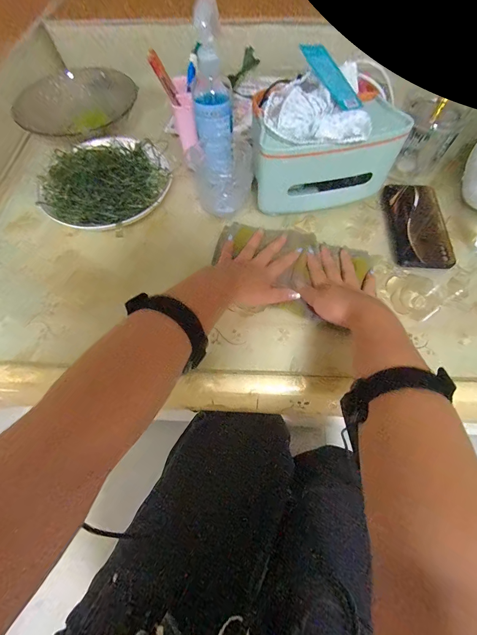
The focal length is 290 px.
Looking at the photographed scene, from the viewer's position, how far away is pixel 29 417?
0.175 metres

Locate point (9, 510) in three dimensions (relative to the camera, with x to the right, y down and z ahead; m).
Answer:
(-0.133, 0.112, 0.167)

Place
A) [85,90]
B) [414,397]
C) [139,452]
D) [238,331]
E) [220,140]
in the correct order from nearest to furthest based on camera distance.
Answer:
1. [414,397]
2. [238,331]
3. [220,140]
4. [85,90]
5. [139,452]

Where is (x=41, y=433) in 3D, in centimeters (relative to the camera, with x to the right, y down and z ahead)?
(-12.3, 7.3, 17.9)

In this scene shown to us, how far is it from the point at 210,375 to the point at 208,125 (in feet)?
1.133

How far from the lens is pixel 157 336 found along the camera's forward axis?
9.16 inches

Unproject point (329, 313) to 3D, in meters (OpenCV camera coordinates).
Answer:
(0.107, -0.004, 0.338)

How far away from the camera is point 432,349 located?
359 mm

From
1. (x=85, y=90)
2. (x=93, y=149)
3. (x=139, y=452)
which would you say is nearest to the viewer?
(x=93, y=149)

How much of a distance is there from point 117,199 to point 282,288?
0.912 ft

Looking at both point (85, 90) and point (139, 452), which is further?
point (139, 452)

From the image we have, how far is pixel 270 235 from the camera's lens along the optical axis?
1.382ft

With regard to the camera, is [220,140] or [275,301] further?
[220,140]

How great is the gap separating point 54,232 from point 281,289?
366 mm

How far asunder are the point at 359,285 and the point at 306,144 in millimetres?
187

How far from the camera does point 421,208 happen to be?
1.459 ft

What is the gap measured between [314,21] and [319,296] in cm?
100.4

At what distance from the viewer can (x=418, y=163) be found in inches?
18.40

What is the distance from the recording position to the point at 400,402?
0.679 feet

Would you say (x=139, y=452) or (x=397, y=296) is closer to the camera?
(x=397, y=296)

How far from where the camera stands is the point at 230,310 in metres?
0.380

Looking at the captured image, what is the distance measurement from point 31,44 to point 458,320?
4.650 ft

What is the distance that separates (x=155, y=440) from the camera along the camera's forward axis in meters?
0.857
